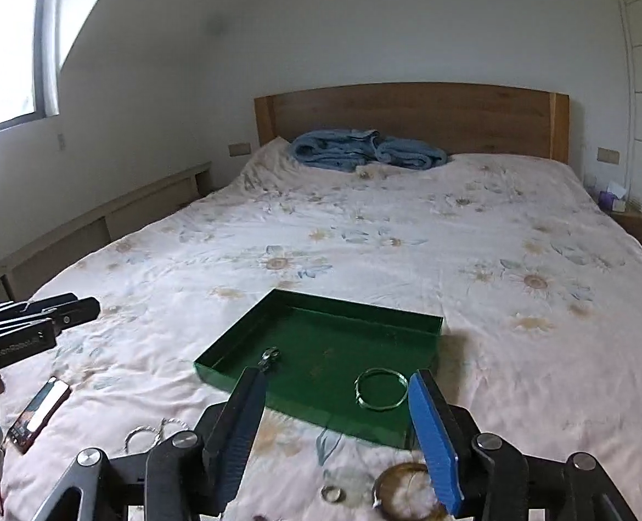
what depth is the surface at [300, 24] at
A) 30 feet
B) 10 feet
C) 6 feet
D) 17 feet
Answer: C
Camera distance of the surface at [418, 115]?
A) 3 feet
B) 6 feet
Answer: B
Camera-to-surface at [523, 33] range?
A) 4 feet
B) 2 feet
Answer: A
